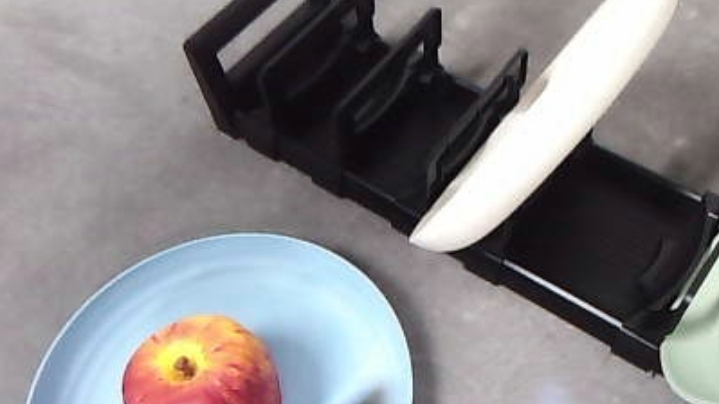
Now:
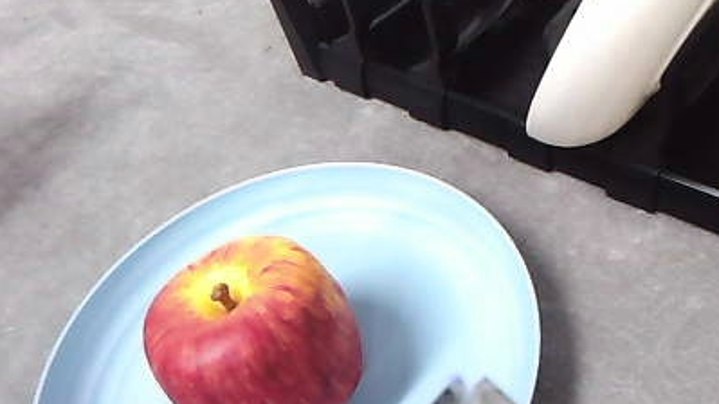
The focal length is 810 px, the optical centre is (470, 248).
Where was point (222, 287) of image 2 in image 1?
[183, 360]
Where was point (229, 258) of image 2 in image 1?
[187, 336]
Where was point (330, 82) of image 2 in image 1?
[243, 140]
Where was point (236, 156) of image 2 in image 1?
[164, 206]
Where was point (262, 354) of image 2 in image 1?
out of view
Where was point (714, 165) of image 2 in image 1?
[542, 250]
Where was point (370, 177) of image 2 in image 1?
[284, 246]
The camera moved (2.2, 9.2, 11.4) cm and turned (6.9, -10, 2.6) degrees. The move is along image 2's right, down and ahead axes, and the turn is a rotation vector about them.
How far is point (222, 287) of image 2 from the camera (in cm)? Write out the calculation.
In image 1: (183, 360)
Lens distortion: small
Without the rotation = (183, 360) rotated by (-6.9, 10, -2.6) degrees = (337, 464)
Parallax in y = 464 - 287 = 177 px
Pixels from centre = 464 - 248 = 216 px
Depth = (focal length * move down - pixels from centre * move ahead) / parallax = (810 * 9.2 - 216 * 11.4) / 177 = (7452 - 2462.4) / 177 = 4989.6 / 177 = 28.2 cm
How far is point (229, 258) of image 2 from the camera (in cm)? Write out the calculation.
In image 1: (187, 336)
Lens distortion: small
Without the rotation = (187, 336) rotated by (-6.9, 10, -2.6) degrees = (340, 440)
Parallax in y = 440 - 258 = 182 px
Pixels from centre = 440 - 248 = 192 px
Depth = (focal length * move down - pixels from centre * move ahead) / parallax = (810 * 9.2 - 192 * 11.4) / 182 = (7452 - 2188.8) / 182 = 5263.2 / 182 = 28.9 cm
